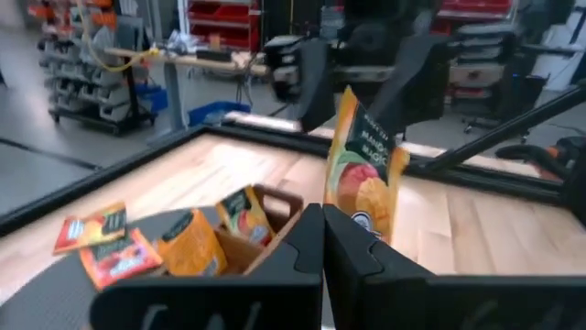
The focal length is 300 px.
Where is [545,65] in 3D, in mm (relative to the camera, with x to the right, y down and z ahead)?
(2594, -1058, 3046)

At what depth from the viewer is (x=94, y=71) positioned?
2.489 m

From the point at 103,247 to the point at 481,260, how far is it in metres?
0.462

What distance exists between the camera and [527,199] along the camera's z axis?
1.680 ft

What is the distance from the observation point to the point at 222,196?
46.7 cm

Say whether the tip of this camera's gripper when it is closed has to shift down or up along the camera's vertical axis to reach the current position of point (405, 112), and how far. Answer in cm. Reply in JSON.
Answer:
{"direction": "up", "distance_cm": 5.3}

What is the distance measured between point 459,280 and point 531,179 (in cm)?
65.3

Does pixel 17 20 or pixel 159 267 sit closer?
pixel 159 267

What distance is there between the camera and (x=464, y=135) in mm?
3162

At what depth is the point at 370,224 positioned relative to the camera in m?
0.128

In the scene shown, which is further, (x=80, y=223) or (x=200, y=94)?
(x=200, y=94)

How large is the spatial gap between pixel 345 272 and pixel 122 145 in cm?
294.7

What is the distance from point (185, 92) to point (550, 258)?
388.6 cm

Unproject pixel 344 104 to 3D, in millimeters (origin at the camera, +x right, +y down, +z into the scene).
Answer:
(21, -27, 125)

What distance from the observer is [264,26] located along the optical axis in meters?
4.432

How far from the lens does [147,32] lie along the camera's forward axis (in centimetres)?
225.9

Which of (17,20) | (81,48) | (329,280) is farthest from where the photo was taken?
(17,20)

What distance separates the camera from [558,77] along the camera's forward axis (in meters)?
3.044

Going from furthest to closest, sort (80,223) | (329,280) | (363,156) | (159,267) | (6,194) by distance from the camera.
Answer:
1. (6,194)
2. (80,223)
3. (159,267)
4. (363,156)
5. (329,280)

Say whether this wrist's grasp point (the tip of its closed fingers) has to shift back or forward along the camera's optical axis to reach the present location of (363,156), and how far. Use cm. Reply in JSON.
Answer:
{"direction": "forward", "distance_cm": 1.8}

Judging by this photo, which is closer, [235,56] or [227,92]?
[235,56]

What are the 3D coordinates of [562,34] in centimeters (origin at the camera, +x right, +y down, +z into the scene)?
(266.1, -132.5, 292.8)

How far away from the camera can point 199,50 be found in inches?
86.75

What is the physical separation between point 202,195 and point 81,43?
271.4 centimetres

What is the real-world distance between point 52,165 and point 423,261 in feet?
8.836

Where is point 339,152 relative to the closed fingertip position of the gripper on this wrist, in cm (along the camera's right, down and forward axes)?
(0.8, -2.5, 1.1)

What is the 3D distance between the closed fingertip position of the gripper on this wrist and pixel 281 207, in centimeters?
27.8
